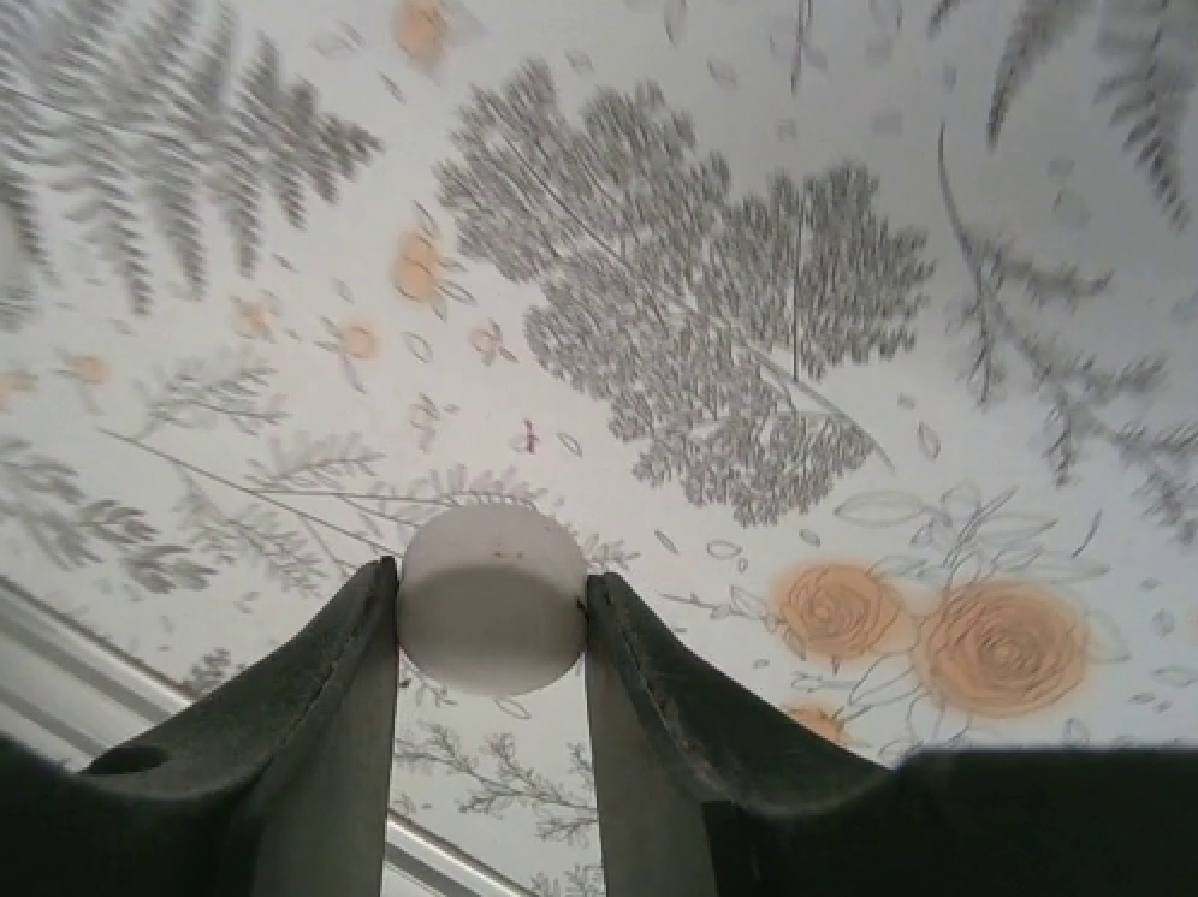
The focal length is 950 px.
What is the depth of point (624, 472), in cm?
25.2
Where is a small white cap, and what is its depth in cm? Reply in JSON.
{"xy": [491, 597], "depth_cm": 14.0}
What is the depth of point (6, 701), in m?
0.342
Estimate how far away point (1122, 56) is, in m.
0.195
